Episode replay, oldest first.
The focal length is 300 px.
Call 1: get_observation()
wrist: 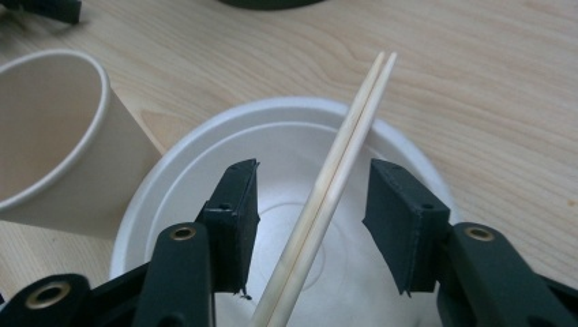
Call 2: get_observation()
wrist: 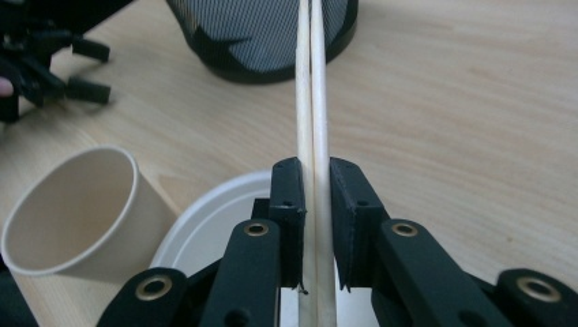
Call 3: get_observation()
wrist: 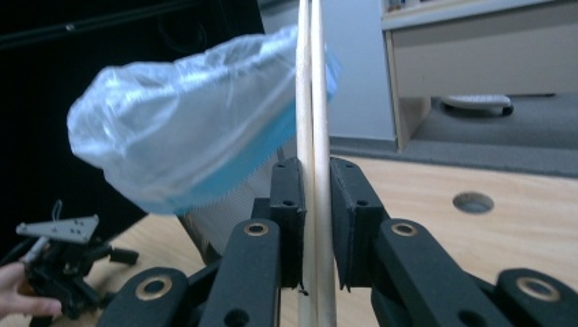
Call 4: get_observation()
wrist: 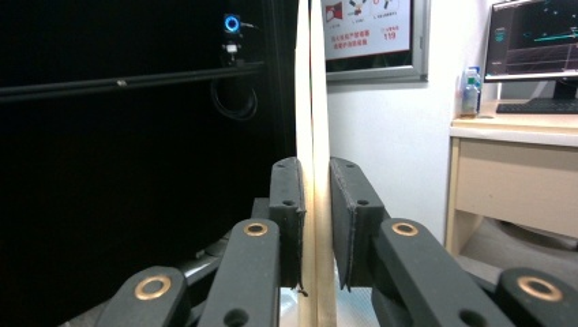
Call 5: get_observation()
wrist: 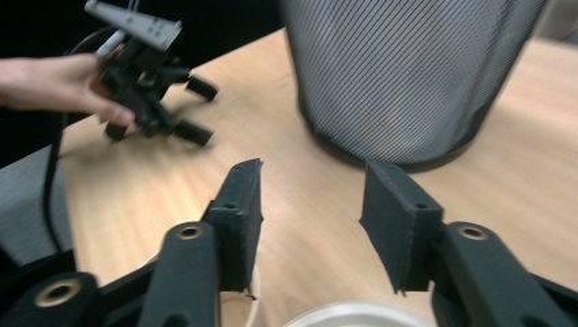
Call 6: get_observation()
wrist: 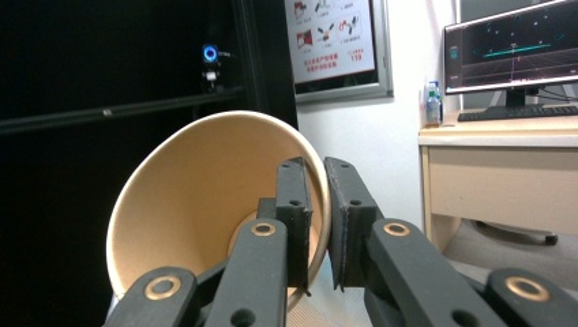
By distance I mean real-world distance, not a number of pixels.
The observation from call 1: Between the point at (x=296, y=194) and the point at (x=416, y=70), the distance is 119 millimeters.
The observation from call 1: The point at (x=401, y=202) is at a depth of 77 millimeters.
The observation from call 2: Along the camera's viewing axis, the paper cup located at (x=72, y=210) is 186 millimeters out.
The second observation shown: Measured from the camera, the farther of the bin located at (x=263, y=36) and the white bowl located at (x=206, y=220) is the bin.
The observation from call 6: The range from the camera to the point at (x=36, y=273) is 1023 millimeters.
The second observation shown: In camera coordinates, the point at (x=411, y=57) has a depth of 283 millimeters.
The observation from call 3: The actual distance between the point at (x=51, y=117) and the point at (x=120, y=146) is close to 1227 millimeters.
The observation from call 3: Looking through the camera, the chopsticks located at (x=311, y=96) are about 128 millimeters away.
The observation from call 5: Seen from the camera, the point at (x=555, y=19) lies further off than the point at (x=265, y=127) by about 893 millimeters.
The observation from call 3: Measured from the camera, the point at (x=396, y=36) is 1413 millimeters away.
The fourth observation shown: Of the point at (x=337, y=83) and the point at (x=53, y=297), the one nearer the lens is the point at (x=53, y=297).
